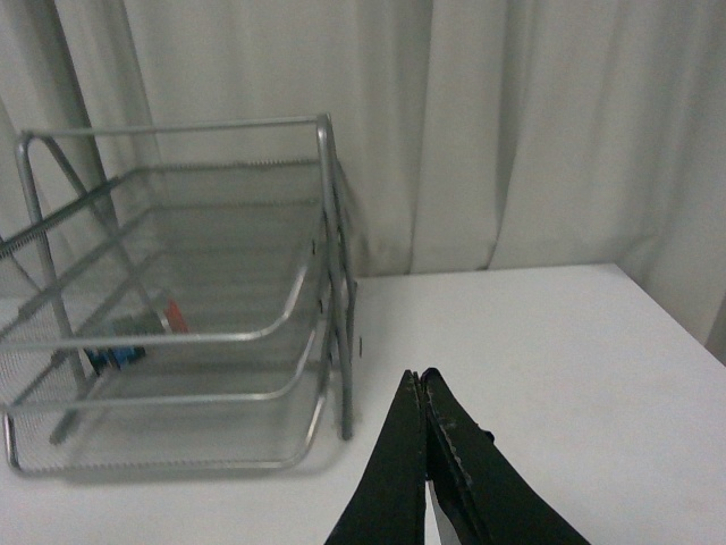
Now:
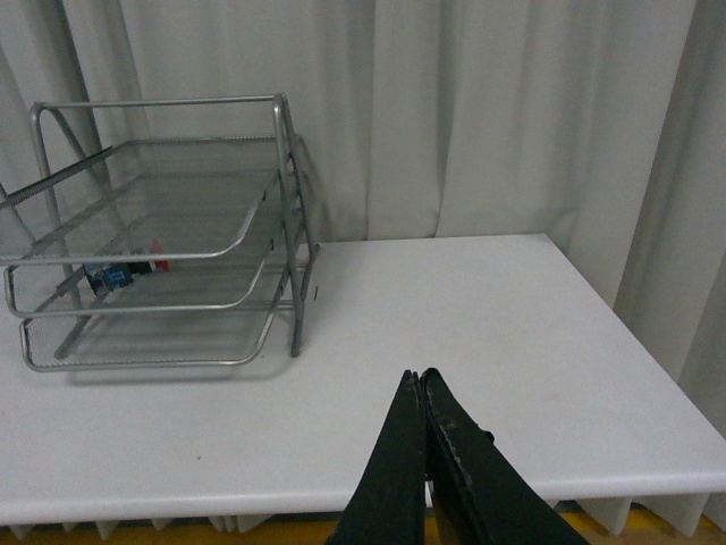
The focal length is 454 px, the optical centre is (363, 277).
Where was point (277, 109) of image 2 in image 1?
[321, 134]
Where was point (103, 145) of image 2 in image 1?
[107, 174]
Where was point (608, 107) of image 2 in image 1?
[708, 117]
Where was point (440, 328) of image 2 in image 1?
[521, 395]
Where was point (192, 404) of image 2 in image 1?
[223, 514]
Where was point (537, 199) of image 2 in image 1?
[610, 224]
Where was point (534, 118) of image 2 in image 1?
[614, 132]
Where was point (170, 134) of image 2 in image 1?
[185, 160]
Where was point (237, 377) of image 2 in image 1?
[278, 471]
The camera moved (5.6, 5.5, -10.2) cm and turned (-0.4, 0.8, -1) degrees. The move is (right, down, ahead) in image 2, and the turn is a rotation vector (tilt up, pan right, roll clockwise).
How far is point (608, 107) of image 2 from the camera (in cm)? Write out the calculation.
In image 1: (708, 117)
Lens distortion: small
Without the rotation = (708, 117) rotated by (0.4, -0.8, 1) degrees = (702, 121)
Parallax in x = 702 - 608 = 94 px
Pixels from centre = 702 - 363 = 339 px
Depth = (focal length · move right - pixels from centre · move ahead) / parallax = (454 · 5.6 - 339 · (-10.2)) / 94 = (2542.4 - (-3457.8)) / 94 = 6000.2 / 94 = 63.8 cm
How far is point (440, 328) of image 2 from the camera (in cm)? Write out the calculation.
In image 1: (521, 395)
Lens distortion: small
Without the rotation = (521, 395) rotated by (0.4, -0.8, 1) degrees = (512, 394)
Parallax in x = 512 - 440 = 72 px
Pixels from centre = 512 - 363 = 149 px
Depth = (focal length · move right - pixels from centre · move ahead) / parallax = (454 · 5.6 - 149 · (-10.2)) / 72 = (2542.4 - (-1519.8)) / 72 = 4062.2 / 72 = 56.4 cm
